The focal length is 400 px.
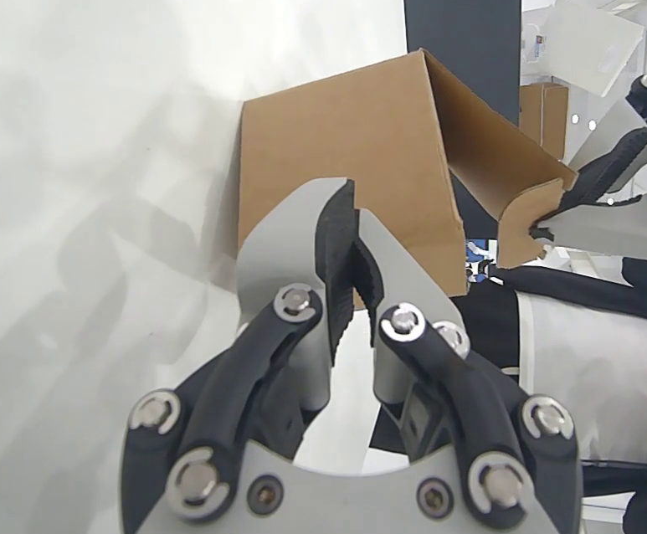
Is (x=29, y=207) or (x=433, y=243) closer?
(x=29, y=207)

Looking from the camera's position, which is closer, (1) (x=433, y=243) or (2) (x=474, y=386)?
(2) (x=474, y=386)

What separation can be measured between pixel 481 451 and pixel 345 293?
5.7 centimetres

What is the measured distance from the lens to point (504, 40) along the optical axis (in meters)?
0.948

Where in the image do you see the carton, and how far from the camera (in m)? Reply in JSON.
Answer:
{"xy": [346, 146], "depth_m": 0.156}

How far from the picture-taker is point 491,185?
0.509 ft

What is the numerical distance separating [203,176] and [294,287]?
8.3 centimetres

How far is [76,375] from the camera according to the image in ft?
0.362

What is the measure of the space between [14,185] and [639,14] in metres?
8.546

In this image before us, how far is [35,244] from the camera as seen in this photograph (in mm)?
98

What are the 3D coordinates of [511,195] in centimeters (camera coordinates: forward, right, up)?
(14.6, 7.2, 2.7)

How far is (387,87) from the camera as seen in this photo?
0.519 ft

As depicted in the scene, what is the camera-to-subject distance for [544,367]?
0.671 m

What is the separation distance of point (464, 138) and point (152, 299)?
0.135m

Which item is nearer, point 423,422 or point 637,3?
point 423,422

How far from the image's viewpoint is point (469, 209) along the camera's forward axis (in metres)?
1.165

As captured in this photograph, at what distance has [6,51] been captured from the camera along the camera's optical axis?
0.282 feet

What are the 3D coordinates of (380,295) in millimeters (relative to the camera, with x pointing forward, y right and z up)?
(97, 14, -7)
